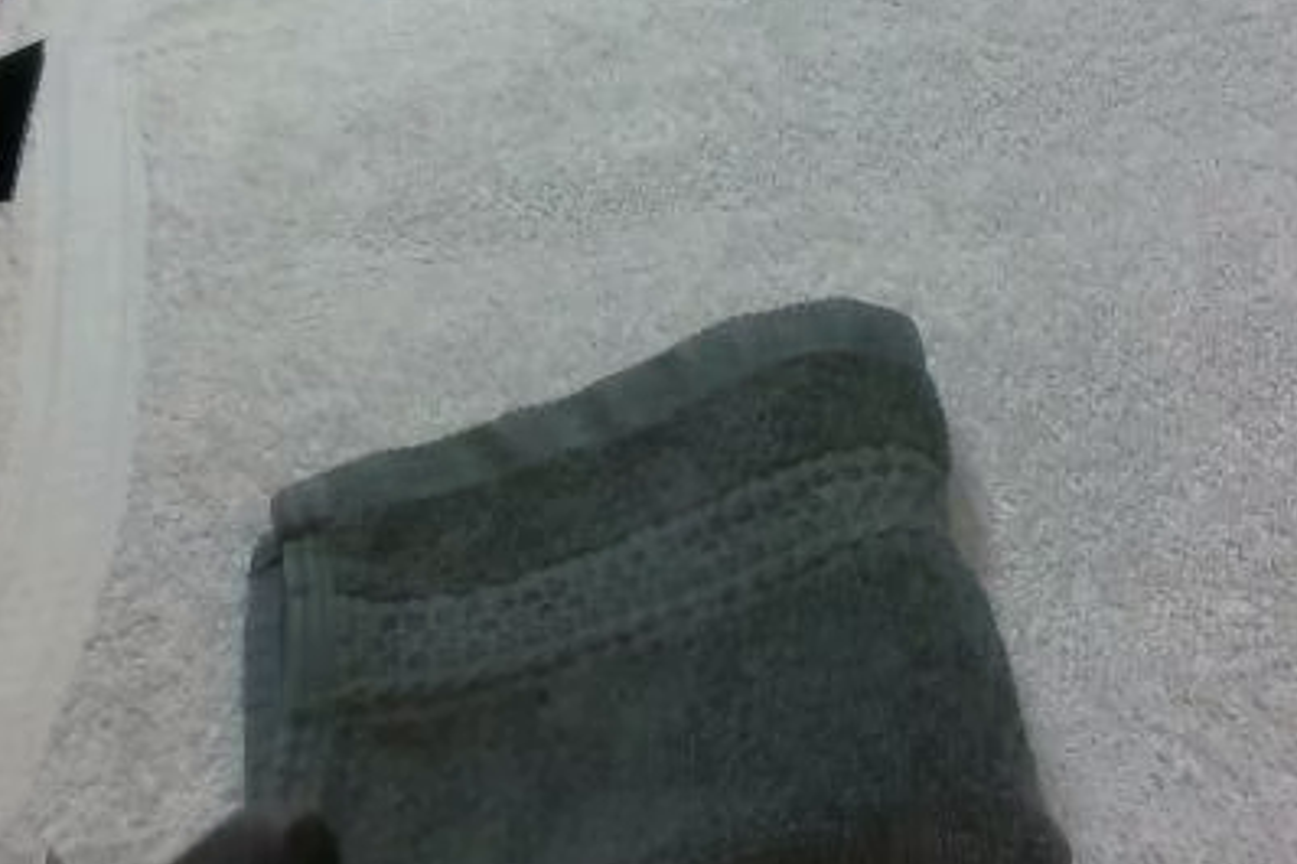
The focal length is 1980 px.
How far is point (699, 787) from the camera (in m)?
0.341
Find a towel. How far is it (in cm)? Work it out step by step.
Pixel: (627, 670)
Edges: (254, 800), (978, 593)
Span in the image = sqrt((978 - 254)^2 + (800 - 593)^2) = 753 px
Real span ≈ 13.9 cm
Distance from the camera = focal length * real span / span in the image = 1980 * 13.9 / 753 = 36.5 cm
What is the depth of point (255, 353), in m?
0.469
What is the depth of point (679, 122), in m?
0.501
